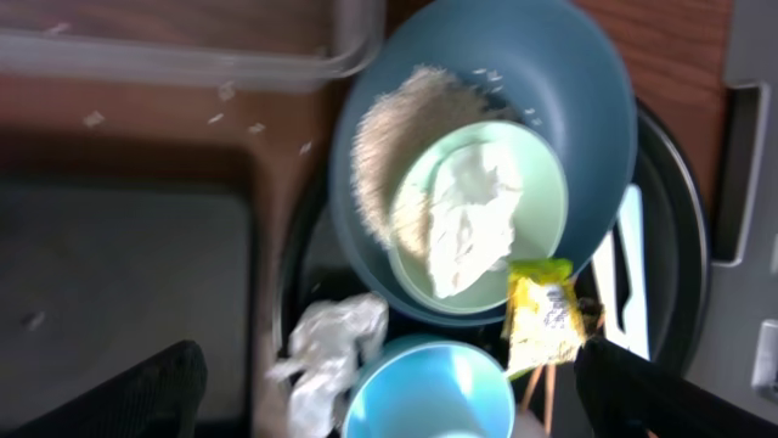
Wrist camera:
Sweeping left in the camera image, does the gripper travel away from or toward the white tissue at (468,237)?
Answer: away from
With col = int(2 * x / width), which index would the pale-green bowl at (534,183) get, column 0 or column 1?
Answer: column 1
